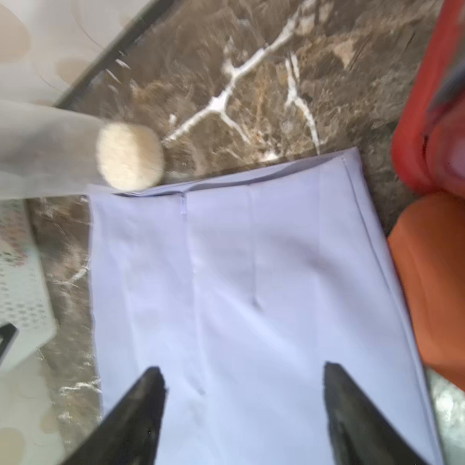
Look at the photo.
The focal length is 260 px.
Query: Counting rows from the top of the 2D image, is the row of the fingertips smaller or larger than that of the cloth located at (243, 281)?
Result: larger
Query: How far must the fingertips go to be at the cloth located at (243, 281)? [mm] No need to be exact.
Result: 143mm
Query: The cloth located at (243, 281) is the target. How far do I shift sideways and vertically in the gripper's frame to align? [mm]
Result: left 1mm, down 57mm
